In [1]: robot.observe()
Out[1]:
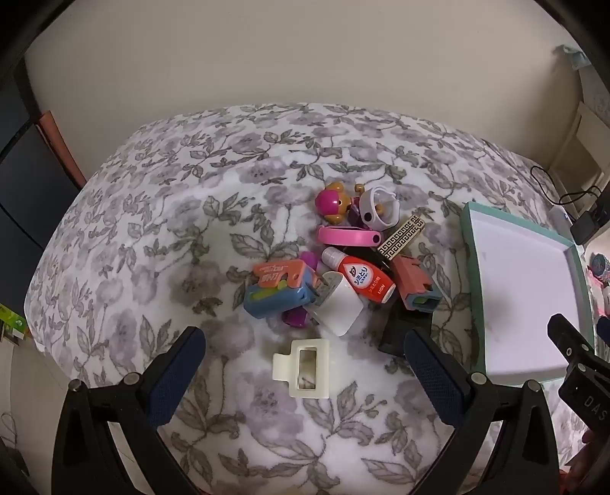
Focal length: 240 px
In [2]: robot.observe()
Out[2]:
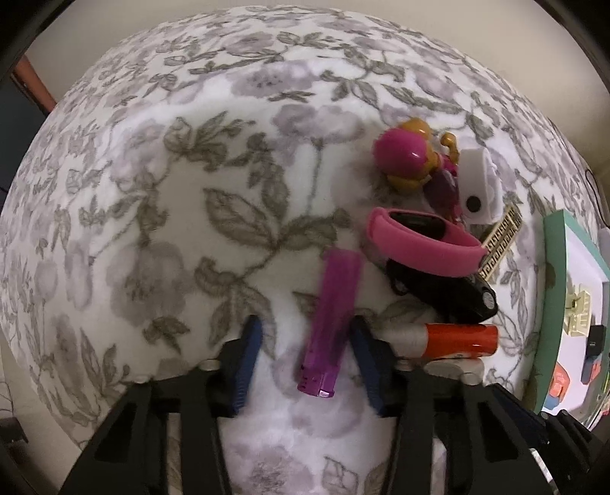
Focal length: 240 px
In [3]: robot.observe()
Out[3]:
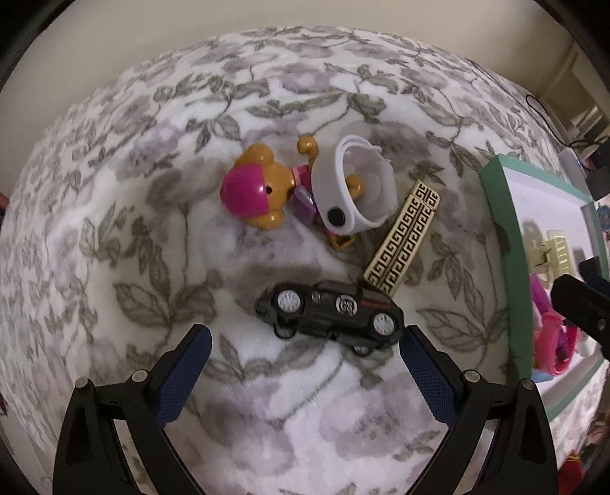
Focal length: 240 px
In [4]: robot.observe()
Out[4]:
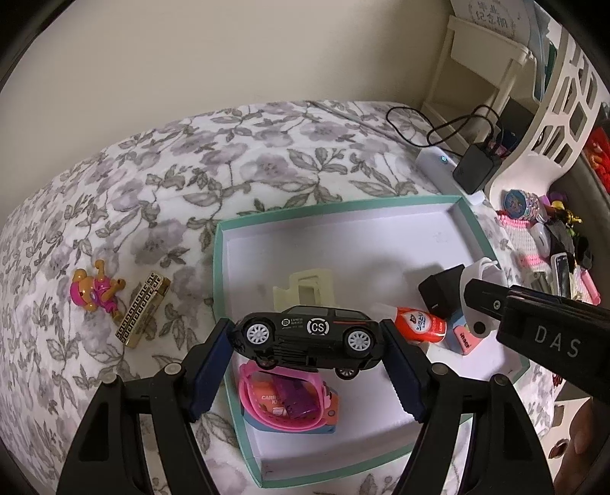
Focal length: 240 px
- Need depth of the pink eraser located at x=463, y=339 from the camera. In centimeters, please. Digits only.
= 16.9
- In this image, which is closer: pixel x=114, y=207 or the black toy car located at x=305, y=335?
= black toy car located at x=305, y=335
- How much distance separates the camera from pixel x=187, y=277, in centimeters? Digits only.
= 21.1
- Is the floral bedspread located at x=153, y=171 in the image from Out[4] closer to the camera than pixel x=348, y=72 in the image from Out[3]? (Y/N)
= N.
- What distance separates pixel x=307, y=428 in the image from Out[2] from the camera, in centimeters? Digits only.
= 11.1
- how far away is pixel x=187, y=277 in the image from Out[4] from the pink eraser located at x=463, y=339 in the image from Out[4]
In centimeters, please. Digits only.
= 26.9
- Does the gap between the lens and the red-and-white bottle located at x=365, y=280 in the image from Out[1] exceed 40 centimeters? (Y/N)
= N.
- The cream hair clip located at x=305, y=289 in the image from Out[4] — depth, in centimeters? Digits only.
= 18.1
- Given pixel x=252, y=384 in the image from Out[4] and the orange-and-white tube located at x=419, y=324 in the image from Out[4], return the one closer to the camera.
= pixel x=252, y=384 in the image from Out[4]
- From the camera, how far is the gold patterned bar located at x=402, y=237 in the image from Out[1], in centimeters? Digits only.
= 24.6
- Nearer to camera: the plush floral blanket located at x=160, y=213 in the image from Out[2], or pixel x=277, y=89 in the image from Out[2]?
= plush floral blanket located at x=160, y=213 in the image from Out[2]
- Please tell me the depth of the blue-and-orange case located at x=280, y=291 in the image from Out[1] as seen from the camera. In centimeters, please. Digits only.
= 19.7
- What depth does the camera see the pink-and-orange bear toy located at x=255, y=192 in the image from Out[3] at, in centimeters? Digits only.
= 11.2
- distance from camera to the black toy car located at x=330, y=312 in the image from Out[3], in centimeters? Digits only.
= 10.0
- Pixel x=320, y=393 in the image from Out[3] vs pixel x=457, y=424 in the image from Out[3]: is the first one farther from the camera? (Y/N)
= Y.
